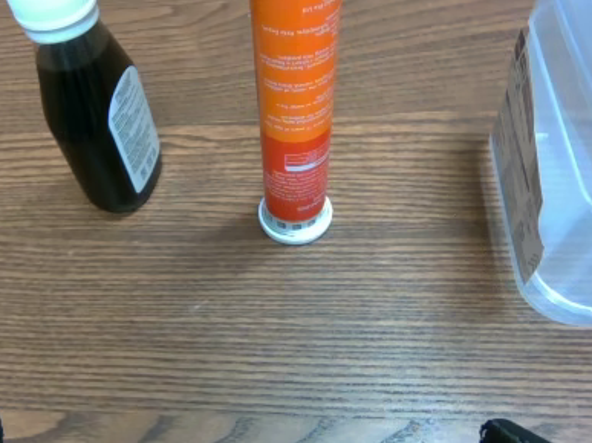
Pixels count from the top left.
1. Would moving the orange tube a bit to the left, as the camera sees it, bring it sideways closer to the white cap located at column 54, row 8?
yes
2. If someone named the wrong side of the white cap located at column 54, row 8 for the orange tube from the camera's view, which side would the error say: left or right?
left
